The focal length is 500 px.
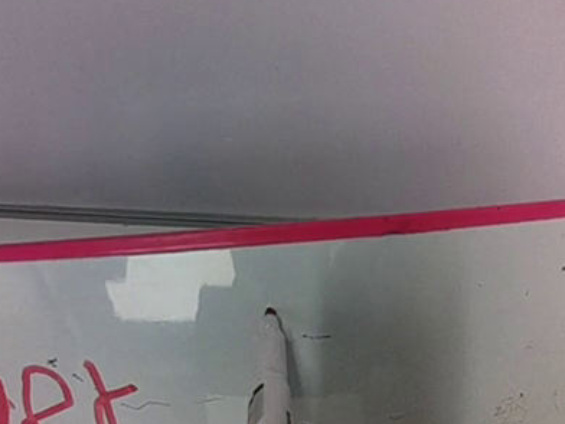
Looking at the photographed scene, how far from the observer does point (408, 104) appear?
0.46 metres

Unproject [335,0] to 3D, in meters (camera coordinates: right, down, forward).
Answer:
(0.047, -0.184, 0.406)

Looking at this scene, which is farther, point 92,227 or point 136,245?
point 92,227

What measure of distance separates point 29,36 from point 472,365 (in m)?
0.54

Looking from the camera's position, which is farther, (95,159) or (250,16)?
(95,159)

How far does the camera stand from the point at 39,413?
0.487 feet

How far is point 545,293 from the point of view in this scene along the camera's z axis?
0.474 feet

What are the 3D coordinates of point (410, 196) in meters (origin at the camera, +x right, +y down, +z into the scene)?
(0.140, -0.017, 0.533)

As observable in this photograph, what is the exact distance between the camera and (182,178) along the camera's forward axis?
22.84 inches

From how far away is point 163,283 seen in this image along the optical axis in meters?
0.15

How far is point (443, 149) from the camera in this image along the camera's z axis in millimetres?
486

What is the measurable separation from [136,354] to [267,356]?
0.05 meters

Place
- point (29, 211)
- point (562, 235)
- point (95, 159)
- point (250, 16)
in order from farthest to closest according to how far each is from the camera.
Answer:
point (29, 211) → point (95, 159) → point (250, 16) → point (562, 235)

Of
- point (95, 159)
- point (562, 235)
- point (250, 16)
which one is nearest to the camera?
point (562, 235)

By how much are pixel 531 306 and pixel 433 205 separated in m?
0.40

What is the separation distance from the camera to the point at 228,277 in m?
0.15

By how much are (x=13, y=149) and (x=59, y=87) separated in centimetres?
14.7

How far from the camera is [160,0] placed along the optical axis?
434 mm

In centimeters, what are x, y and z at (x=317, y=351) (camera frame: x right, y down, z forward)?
(1.1, 4.2, 14.7)

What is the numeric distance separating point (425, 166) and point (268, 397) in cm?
43.4

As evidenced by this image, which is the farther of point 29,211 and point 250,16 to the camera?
point 29,211

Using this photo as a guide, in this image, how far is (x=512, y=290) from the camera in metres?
0.14

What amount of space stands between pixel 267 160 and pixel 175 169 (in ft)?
0.38
